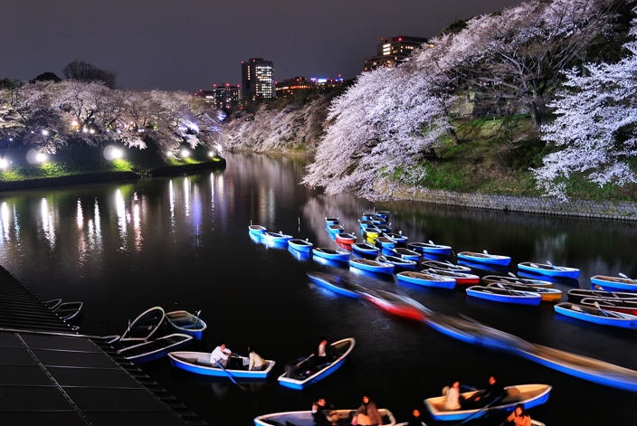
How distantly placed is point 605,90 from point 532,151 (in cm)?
670

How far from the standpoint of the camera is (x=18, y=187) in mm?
45731

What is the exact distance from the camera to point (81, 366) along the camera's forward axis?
813cm

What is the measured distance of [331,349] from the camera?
1254 centimetres

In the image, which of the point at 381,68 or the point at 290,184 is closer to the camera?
the point at 381,68

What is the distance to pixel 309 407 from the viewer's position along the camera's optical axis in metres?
11.1

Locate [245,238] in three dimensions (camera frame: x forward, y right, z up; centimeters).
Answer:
(2735, -388, -134)

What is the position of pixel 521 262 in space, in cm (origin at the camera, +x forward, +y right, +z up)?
(2043, 852, -208)

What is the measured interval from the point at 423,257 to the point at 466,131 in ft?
77.6

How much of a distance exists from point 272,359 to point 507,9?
3242 cm

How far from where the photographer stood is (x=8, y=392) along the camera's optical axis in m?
6.24

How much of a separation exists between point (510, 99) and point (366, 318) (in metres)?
29.0

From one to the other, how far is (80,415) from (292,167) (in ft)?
190

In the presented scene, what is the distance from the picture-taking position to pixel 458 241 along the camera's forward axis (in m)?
25.0

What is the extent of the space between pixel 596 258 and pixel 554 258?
1755 millimetres

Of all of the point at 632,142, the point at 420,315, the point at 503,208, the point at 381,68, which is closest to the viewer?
the point at 420,315

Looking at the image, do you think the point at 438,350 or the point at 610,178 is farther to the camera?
the point at 610,178

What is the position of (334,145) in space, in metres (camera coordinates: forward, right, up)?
(36.72, 1.21, 5.06)

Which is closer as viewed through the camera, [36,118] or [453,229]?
[453,229]

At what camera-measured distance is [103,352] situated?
9.57 meters

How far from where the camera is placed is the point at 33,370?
7.36 m

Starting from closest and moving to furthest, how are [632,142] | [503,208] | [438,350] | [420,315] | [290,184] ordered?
[438,350] < [420,315] < [632,142] < [503,208] < [290,184]

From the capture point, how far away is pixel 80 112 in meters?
55.0
